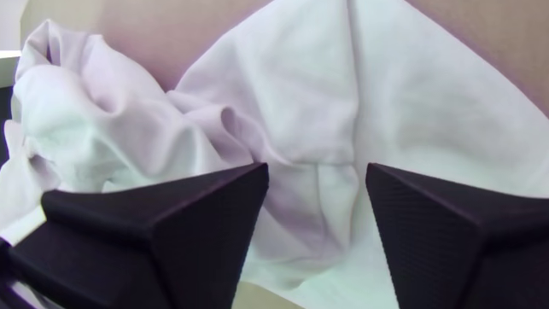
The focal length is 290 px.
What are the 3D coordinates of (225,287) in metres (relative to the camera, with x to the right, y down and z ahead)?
(-0.016, 0.041, 0.083)

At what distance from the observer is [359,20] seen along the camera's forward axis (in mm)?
107

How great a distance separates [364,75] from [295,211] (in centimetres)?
6.7

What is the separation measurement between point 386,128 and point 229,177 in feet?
0.235

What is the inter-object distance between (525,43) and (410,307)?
0.355ft

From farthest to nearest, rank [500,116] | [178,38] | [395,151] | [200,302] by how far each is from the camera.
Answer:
[178,38]
[395,151]
[500,116]
[200,302]

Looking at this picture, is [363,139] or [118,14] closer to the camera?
[363,139]

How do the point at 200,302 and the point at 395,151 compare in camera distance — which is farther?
the point at 395,151

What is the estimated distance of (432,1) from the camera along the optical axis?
94mm

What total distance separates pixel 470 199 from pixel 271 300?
0.611 feet

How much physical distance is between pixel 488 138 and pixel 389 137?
0.045m

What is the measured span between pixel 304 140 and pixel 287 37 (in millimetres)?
44

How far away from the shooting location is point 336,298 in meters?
0.167

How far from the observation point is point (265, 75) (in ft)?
0.407

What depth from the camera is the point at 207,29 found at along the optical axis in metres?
0.154

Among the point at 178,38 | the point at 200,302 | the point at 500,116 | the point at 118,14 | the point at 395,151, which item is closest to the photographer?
the point at 200,302

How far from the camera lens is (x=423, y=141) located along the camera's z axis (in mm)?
116

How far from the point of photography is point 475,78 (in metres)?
0.094

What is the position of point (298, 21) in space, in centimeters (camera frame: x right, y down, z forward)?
(0.9, -5.4, 11.2)

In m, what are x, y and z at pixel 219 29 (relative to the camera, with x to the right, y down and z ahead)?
(-0.032, -0.067, 0.150)

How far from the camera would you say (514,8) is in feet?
0.252

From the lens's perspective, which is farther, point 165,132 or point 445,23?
point 165,132

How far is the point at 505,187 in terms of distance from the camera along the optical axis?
101 mm
